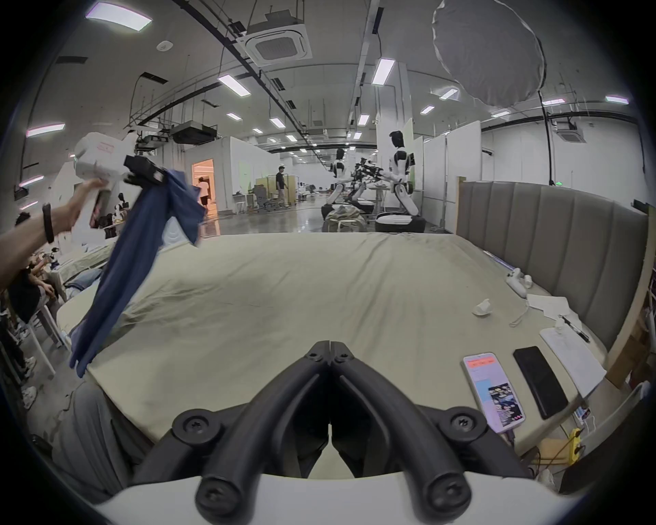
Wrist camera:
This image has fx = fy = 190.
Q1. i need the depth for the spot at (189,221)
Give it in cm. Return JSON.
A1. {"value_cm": 38.1}

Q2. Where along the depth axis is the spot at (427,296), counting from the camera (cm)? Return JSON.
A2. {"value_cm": 44.8}

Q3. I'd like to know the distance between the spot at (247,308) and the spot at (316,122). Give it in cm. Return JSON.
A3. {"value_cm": 924.8}

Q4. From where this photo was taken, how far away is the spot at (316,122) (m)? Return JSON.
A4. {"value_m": 7.184}

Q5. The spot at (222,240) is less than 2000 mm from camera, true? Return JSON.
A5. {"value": true}

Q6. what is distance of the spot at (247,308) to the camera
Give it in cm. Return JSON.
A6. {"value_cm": 42.8}

